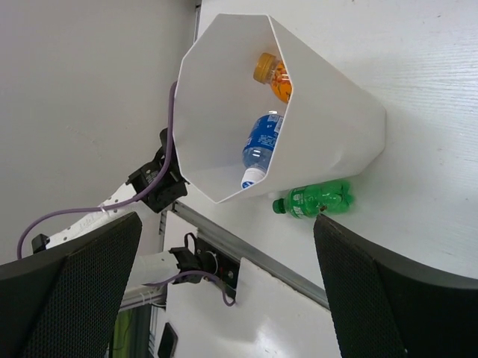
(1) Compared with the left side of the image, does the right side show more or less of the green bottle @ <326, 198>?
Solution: more
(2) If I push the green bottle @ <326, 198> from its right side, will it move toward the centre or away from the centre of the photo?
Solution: toward the centre
